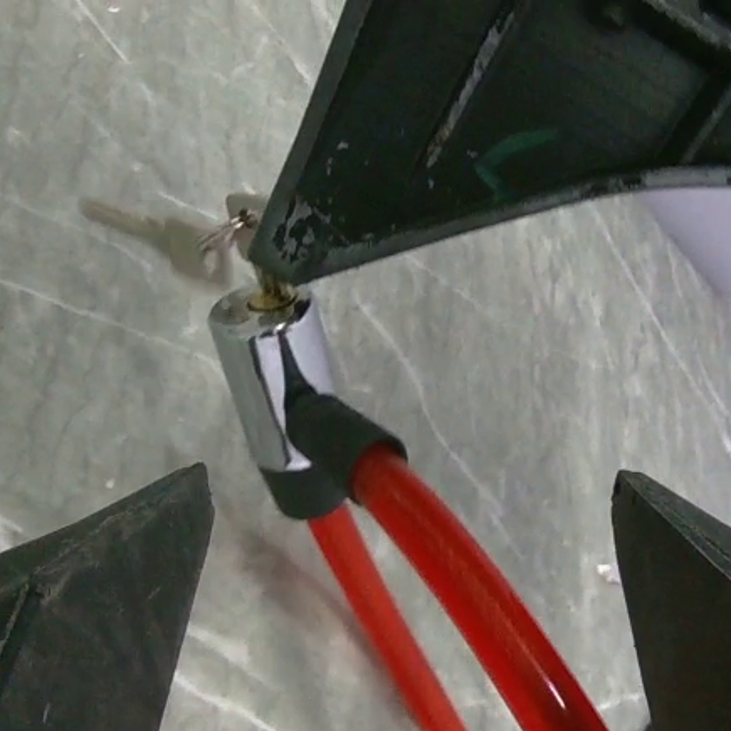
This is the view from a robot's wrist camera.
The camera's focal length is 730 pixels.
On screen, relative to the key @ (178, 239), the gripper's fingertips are lower.
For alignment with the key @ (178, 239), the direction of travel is left.
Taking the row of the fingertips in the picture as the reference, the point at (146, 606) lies below it.
